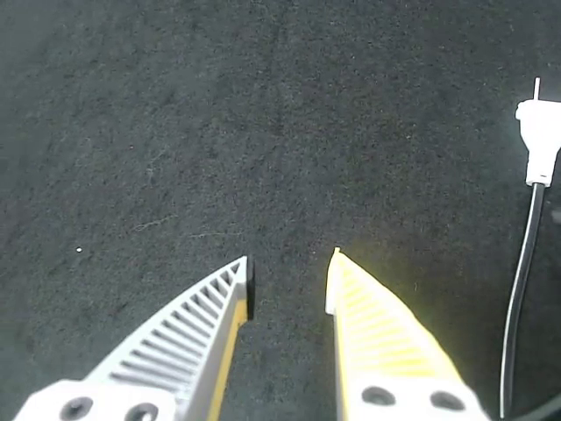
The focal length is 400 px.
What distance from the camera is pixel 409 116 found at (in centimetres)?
20.1

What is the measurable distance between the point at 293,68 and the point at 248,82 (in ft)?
0.084

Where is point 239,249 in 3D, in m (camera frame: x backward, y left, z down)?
(-0.188, 0.015, 0.021)

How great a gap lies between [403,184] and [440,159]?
2.2 centimetres

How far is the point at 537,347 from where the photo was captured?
16.0 cm

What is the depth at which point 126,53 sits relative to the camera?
0.776 feet

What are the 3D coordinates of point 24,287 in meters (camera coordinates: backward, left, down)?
(-0.194, 0.120, 0.040)

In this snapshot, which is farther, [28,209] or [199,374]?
[28,209]

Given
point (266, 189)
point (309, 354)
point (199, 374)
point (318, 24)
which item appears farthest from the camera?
point (318, 24)

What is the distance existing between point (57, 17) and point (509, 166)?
27.5cm

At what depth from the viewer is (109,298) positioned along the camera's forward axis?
0.187 metres

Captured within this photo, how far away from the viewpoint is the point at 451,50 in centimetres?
21.1

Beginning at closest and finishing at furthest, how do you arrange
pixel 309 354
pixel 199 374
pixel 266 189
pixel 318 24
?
pixel 199 374 → pixel 309 354 → pixel 266 189 → pixel 318 24

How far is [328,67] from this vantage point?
0.217m

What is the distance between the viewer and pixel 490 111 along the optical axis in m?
0.197

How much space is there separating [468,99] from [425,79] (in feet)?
0.077

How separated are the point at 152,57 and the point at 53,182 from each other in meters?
0.090

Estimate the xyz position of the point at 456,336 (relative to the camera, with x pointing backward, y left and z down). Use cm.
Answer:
(-16.5, -7.6, 5.4)

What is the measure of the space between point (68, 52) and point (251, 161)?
0.138 meters

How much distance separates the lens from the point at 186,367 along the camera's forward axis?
83 millimetres

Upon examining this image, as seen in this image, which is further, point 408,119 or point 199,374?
point 408,119

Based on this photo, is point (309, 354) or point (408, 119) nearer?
point (309, 354)

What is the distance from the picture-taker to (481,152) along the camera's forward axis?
0.624 feet
